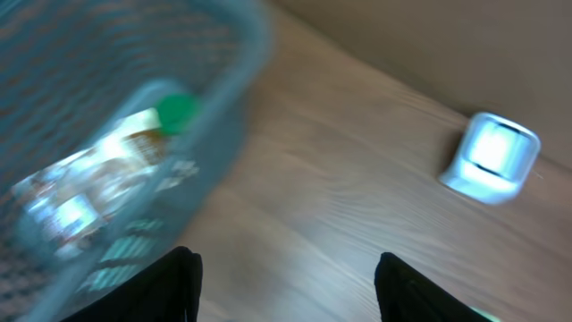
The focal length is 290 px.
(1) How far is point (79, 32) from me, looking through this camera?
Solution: 0.387 m
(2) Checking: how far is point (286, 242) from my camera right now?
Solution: 0.489 m
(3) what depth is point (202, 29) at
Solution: 0.358 m
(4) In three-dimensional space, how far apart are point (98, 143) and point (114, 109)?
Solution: 0.071 m
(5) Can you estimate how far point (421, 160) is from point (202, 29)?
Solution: 0.436 m
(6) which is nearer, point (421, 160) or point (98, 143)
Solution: point (98, 143)
